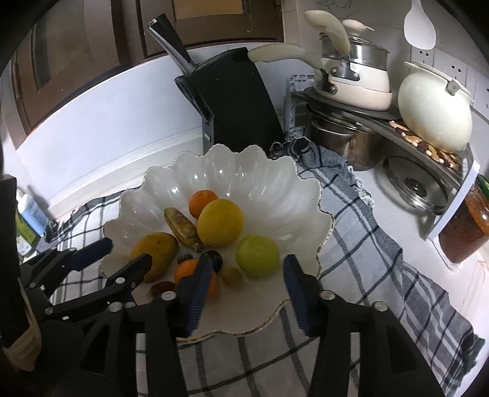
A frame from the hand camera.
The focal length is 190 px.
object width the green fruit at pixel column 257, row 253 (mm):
47
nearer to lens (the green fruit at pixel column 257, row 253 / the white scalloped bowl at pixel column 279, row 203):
green fruit
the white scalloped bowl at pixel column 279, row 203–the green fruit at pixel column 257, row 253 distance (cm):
10.1
